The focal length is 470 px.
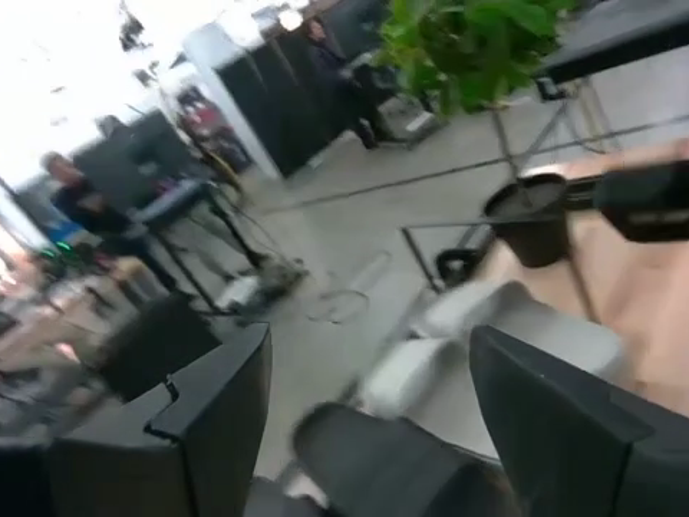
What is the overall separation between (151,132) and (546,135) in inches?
101.71

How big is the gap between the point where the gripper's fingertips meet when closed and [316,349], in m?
2.481

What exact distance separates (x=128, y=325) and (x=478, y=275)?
2.300m

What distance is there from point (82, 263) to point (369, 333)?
1.918 m

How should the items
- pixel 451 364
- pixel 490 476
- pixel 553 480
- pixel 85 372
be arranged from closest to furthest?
pixel 553 480 → pixel 490 476 → pixel 451 364 → pixel 85 372

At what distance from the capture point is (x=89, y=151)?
9.010 ft

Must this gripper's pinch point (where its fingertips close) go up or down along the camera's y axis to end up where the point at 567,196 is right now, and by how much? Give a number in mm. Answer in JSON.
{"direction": "up", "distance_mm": 105}

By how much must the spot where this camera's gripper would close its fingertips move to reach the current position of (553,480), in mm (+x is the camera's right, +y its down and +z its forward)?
(27, 15, -35)

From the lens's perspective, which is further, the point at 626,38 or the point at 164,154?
the point at 164,154

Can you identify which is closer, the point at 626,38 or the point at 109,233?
the point at 626,38

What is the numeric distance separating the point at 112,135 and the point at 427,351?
2910 millimetres

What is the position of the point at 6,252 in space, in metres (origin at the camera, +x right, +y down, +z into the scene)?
(-2.223, -0.042, 2.959)

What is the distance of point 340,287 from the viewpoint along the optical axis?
9.867ft

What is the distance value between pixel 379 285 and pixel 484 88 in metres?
2.259

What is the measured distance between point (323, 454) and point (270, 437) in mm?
1769

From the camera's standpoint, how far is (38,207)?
120.60 inches

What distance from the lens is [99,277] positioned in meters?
2.723

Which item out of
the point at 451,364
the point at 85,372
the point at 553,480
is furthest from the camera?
the point at 85,372

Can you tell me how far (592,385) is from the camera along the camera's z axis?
0.075 m

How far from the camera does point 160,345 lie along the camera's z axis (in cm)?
245.4

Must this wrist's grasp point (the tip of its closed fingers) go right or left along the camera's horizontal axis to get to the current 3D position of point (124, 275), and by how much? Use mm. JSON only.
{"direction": "left", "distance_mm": 1317}

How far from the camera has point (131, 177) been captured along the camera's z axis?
112.83 inches

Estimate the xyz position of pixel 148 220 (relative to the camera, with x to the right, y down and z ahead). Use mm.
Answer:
(-1247, -241, 2912)

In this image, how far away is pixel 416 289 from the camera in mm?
2507

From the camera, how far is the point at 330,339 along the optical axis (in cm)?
254.6

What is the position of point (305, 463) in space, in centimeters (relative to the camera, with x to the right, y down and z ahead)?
(-4.1, 20.8, 47.0)

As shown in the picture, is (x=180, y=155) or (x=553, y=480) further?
(x=180, y=155)
